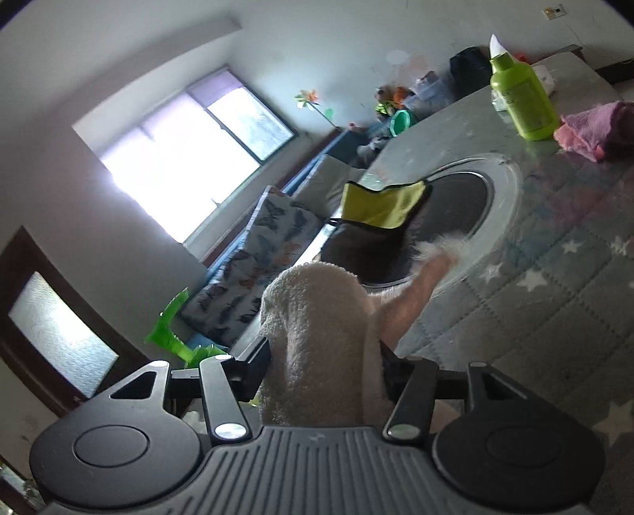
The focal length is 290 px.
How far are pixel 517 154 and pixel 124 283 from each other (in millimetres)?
2109

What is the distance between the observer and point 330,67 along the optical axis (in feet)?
7.574

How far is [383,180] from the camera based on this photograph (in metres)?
0.656

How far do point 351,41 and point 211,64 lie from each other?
65.81 inches

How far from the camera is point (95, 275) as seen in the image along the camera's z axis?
1.579m

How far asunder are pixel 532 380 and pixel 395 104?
2.670 m

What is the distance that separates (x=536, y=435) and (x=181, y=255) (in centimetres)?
214.1

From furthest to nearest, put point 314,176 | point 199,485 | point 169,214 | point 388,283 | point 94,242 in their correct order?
point 169,214, point 314,176, point 94,242, point 388,283, point 199,485

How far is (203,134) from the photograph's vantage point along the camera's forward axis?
2744 mm

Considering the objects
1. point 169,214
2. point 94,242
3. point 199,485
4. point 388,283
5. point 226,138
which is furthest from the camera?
point 226,138

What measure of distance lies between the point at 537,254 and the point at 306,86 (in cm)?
309.8

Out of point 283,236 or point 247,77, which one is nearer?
point 283,236

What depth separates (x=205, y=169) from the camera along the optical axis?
8.992 ft

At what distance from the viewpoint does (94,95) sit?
5.195 feet

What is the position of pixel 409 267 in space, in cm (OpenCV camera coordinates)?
(10.9, -0.7, 33.6)

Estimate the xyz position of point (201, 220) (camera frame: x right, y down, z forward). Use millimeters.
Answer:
(-1123, -515, 2686)

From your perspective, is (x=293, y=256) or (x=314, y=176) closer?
(x=293, y=256)

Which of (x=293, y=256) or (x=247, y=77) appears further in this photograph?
(x=247, y=77)

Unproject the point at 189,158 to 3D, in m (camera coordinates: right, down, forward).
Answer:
(-1.306, -1.177, 2.660)

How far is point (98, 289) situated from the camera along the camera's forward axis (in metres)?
1.583

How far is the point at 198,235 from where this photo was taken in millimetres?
2548

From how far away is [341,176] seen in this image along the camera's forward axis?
2.288m

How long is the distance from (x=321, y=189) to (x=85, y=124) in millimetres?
2168
